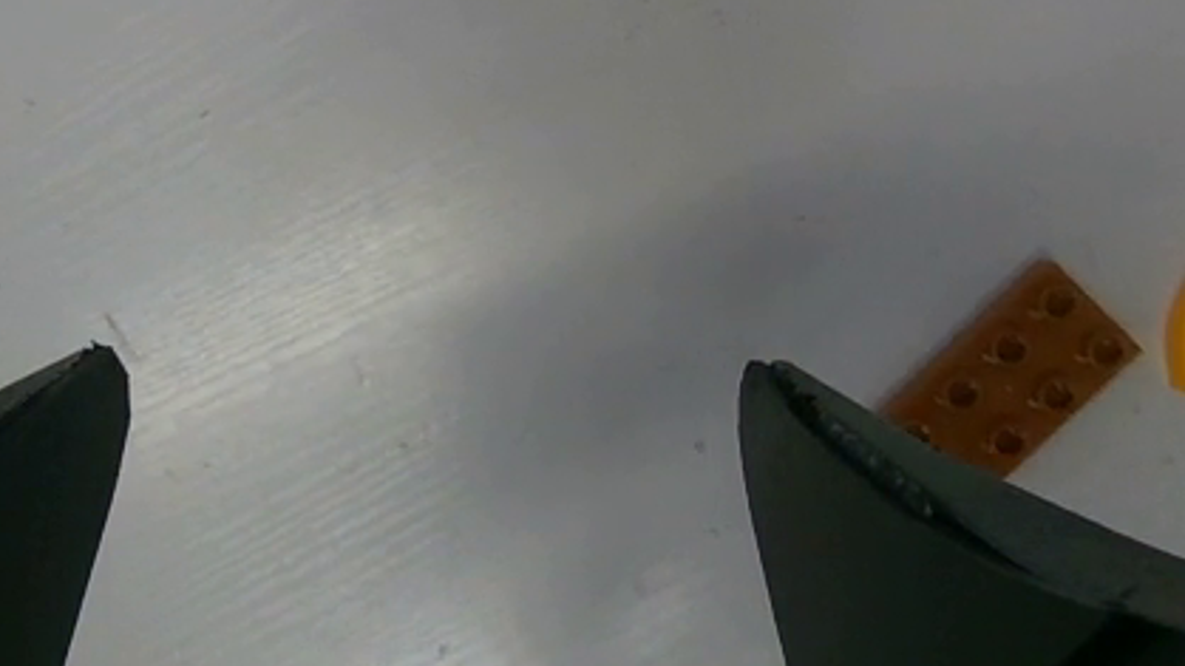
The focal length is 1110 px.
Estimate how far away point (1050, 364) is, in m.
0.274
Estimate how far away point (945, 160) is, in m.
0.285
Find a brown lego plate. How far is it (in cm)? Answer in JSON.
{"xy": [1039, 350], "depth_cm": 27.4}
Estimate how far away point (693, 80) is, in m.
0.292
